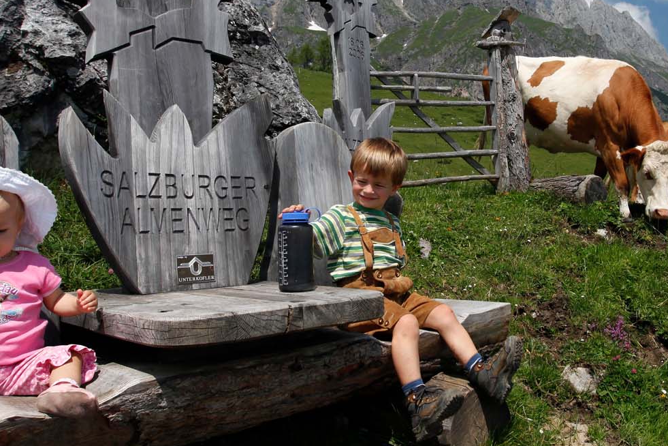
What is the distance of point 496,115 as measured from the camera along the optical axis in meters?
10.1

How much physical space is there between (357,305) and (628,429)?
2.64 metres

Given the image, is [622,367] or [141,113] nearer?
[141,113]

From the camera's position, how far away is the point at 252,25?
848cm

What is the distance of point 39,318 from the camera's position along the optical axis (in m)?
2.98

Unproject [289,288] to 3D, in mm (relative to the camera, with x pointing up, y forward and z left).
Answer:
(-295, 3161, 186)

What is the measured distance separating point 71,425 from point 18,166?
4.06 ft

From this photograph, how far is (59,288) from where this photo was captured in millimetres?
2928

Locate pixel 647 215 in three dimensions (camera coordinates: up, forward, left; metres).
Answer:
(0.08, 8.36, -4.26)

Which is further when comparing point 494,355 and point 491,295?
point 491,295

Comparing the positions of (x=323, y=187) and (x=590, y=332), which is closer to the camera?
(x=323, y=187)

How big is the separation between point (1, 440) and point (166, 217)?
1390mm

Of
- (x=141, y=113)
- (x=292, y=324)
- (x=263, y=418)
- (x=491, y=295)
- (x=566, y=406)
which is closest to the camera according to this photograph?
(x=292, y=324)

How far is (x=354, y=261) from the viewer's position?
11.6 ft

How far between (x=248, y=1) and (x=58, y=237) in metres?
4.71

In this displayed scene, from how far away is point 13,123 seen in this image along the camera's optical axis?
6.88 m

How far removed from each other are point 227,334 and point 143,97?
75.8 inches

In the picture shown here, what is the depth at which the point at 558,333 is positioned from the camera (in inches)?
216

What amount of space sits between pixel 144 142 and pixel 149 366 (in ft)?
3.97

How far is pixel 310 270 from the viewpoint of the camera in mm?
3221

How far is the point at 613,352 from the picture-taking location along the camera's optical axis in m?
5.17

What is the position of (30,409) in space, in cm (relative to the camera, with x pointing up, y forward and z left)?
(-63, 253, 101)

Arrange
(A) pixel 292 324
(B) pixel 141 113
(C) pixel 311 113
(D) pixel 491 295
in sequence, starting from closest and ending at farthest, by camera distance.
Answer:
1. (A) pixel 292 324
2. (B) pixel 141 113
3. (D) pixel 491 295
4. (C) pixel 311 113
